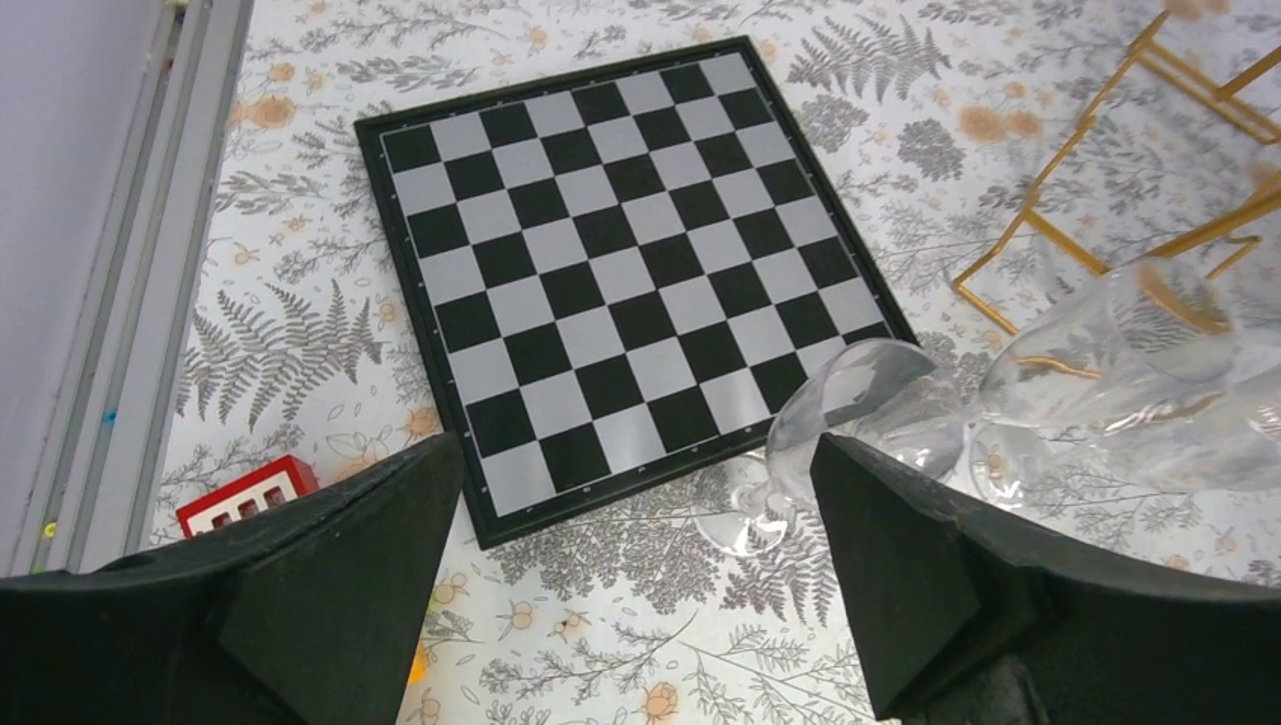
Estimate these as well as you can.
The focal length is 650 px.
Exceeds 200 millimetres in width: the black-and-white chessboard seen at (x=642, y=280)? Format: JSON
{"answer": true}
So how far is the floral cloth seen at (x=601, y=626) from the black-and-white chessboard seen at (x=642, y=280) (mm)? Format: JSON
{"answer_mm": 221}
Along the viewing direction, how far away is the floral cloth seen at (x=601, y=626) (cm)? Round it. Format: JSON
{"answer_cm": 38}
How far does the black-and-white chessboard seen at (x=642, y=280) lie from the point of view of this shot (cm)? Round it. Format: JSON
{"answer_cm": 44}
